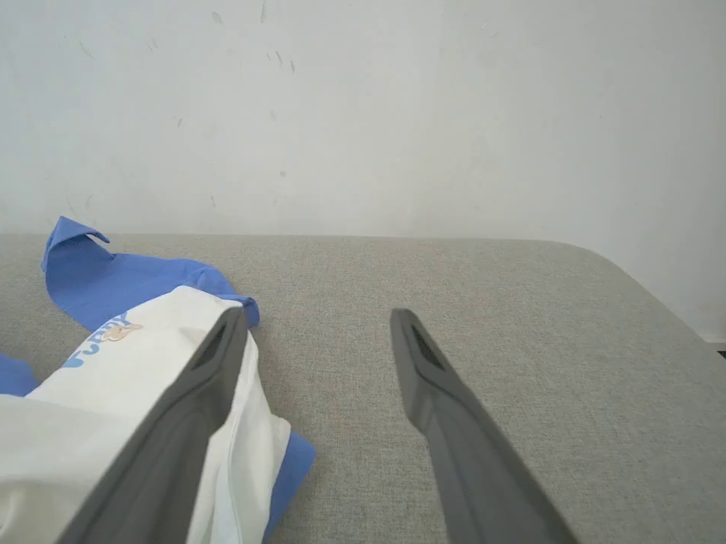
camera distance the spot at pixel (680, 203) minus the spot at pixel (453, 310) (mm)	295
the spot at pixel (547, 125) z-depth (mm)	573
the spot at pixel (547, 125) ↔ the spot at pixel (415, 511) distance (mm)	557
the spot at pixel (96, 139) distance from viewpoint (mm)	553
